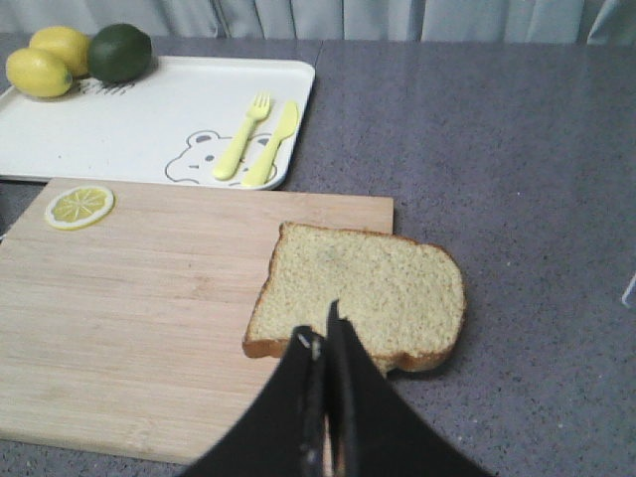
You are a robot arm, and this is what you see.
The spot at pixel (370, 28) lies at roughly 71.2 centimeters from the camera.
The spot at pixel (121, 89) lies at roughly 62.5 centimeters from the camera.
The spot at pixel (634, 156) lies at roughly 49.2 centimeters from the camera.
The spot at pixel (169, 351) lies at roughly 33.6 centimeters from the camera.
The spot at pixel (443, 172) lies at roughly 48.8 centimeters from the camera.
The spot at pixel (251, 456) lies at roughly 6.5 centimeters from the camera.
